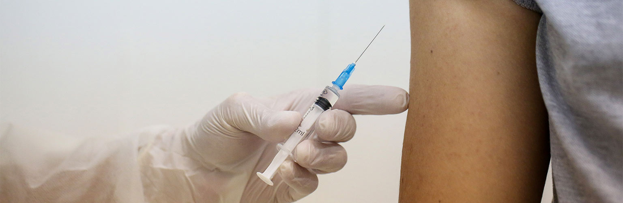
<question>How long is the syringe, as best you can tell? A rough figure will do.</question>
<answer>125 mm</answer>
